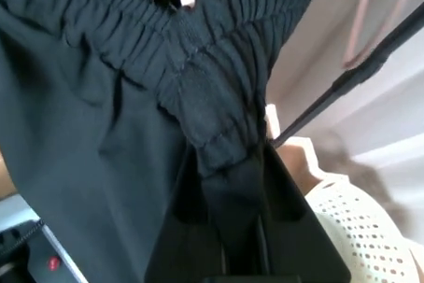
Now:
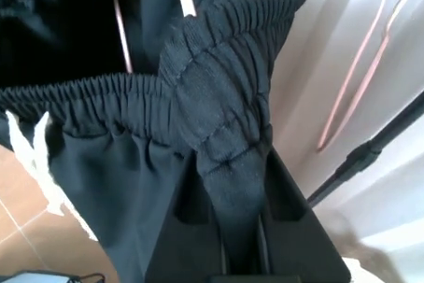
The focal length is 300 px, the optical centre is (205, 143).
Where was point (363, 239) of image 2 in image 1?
[355, 157]
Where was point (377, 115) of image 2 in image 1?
[385, 20]
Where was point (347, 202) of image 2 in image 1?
[342, 120]
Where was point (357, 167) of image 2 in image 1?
[357, 79]
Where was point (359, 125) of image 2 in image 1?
[363, 34]
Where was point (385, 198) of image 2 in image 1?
[382, 115]
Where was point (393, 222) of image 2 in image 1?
[388, 139]
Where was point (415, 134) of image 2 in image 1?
out of view
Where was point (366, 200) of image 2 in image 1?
[362, 117]
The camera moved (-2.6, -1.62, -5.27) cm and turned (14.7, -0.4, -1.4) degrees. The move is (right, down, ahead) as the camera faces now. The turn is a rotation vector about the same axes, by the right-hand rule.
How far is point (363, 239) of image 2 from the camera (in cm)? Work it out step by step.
Same point in image 1: (355, 157)
Lens distortion: small
With the camera's turn undone = (355, 157) rotated by (-14.7, 0.4, 1.4) degrees = (364, 241)
Parallax in y = 241 - 239 = 2 px, too small to triangulate
Depth ≈ 105.0 cm
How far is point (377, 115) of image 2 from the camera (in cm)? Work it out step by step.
Same point in image 1: (385, 20)
Lens distortion: small
With the camera's turn undone = (385, 20) rotated by (-14.7, 0.4, 1.4) degrees = (378, 107)
Parallax in y = 107 - 115 = -8 px, too small to triangulate
Depth ≈ 69.9 cm
